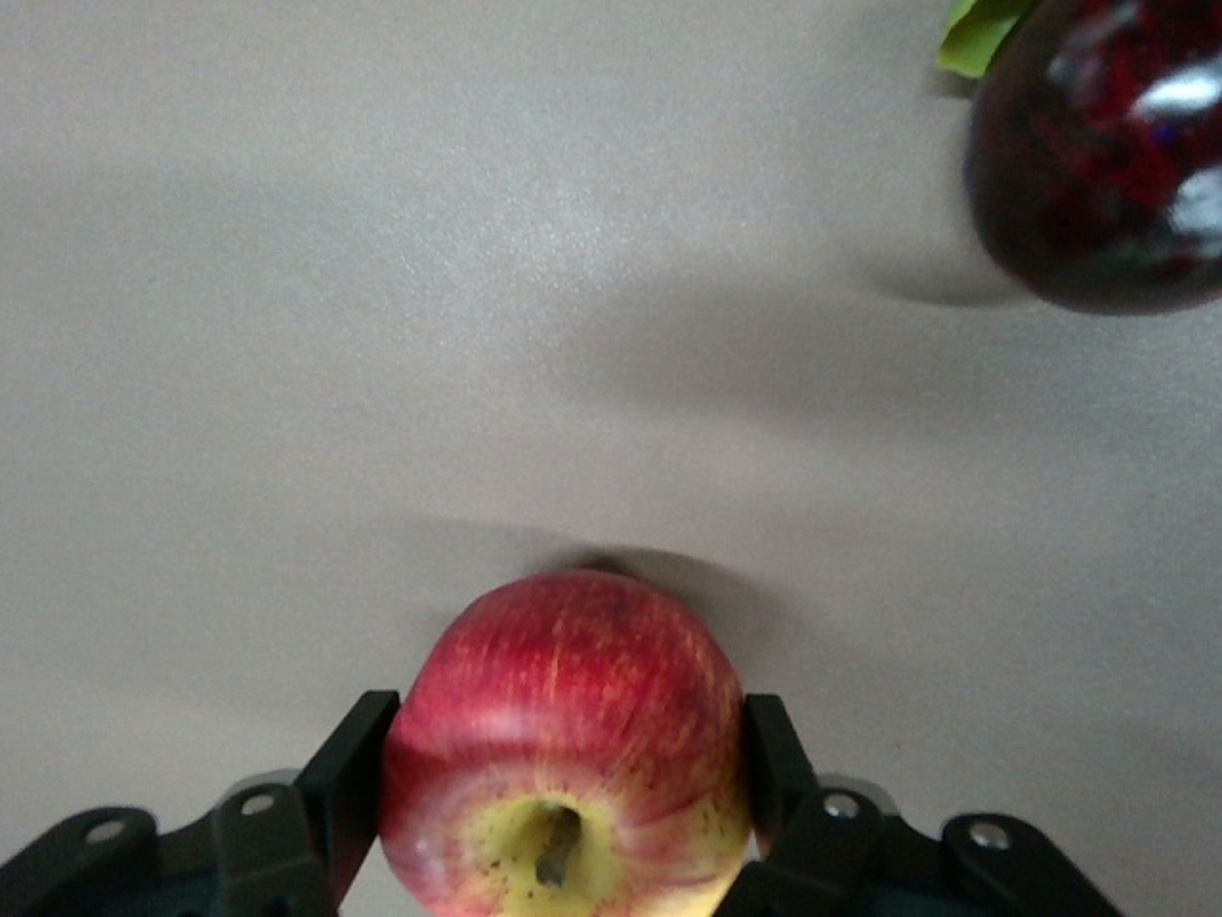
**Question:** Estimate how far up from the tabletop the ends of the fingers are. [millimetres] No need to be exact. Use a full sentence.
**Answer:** To bring its tips level with the tabletop, the hand must descend 24 mm.

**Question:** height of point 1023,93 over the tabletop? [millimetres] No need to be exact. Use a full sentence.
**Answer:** Point 1023,93 is 40 mm above the tabletop.

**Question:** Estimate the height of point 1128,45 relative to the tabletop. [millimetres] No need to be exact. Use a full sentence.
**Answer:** Relative to the tabletop, the height of point 1128,45 is 47 mm.

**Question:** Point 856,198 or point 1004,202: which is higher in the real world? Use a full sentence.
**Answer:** The one that's higher is point 1004,202.

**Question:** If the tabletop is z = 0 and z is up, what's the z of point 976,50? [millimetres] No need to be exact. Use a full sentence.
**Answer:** Point 976,50 is 18 mm above the tabletop.

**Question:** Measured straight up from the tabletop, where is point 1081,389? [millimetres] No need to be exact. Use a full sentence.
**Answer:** Measured up from the tabletop, point 1081,389 is at 0 mm.

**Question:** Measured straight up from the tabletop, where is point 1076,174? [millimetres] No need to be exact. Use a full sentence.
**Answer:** Measured up from the tabletop, point 1076,174 is at 44 mm.

